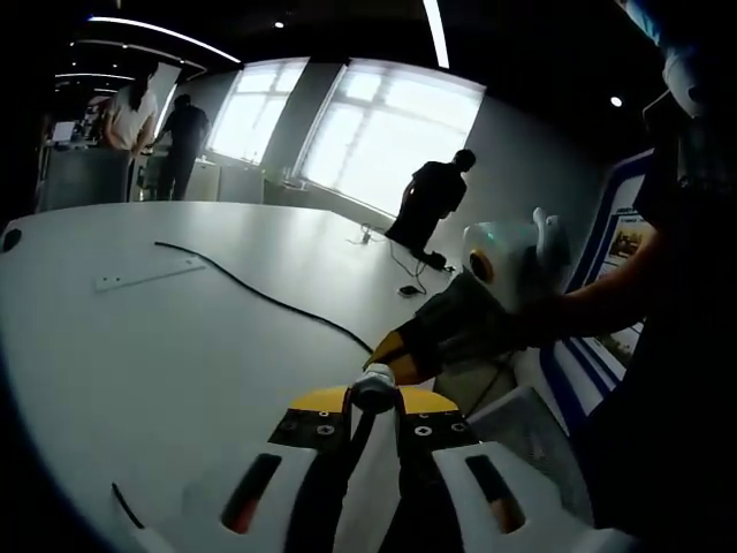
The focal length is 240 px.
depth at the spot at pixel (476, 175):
1952 mm.
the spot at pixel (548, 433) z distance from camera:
195 mm.
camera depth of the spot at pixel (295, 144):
2600 mm.
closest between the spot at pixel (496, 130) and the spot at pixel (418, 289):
The spot at pixel (418, 289).
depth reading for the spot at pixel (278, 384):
310 mm.
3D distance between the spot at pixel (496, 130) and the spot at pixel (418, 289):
1910 mm.
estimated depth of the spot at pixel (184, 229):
595 mm.
